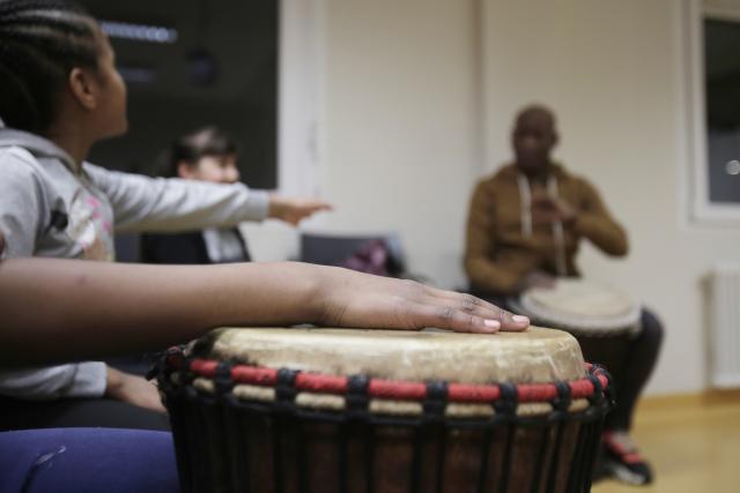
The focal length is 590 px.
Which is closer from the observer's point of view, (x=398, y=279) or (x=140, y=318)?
(x=140, y=318)

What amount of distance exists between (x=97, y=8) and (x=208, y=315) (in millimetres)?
2570

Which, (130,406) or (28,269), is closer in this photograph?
(28,269)

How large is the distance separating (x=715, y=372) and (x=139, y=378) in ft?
9.89

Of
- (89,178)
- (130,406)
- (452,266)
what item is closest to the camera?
(130,406)

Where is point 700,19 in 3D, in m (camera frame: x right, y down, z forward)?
(1.81, -1.25, 3.25)

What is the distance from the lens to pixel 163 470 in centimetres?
70

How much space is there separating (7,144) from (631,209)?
2870 mm

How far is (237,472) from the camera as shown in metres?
0.56

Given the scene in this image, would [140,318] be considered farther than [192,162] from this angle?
No

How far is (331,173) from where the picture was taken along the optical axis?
2.67 meters

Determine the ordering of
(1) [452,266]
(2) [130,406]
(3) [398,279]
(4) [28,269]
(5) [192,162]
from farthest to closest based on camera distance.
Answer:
(1) [452,266] → (5) [192,162] → (2) [130,406] → (3) [398,279] → (4) [28,269]

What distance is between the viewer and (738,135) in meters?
3.46

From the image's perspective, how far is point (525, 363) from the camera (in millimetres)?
541

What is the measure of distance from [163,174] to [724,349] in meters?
2.83

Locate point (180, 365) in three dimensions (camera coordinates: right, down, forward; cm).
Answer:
(-19, 12, 58)

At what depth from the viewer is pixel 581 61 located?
9.66 ft

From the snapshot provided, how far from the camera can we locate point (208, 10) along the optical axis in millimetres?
2793

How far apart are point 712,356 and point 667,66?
153cm

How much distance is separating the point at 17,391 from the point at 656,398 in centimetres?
299

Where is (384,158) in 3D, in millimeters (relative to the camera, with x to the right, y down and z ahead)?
(67, -406, 2746)

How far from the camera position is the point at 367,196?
8.93 ft

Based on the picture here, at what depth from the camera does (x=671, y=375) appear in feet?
10.0
